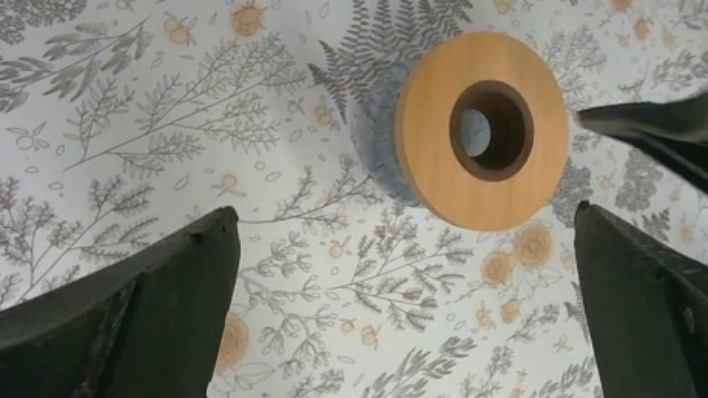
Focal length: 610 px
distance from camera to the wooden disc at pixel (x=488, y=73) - 36.3 cm
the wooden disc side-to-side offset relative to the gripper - 4.7 cm right
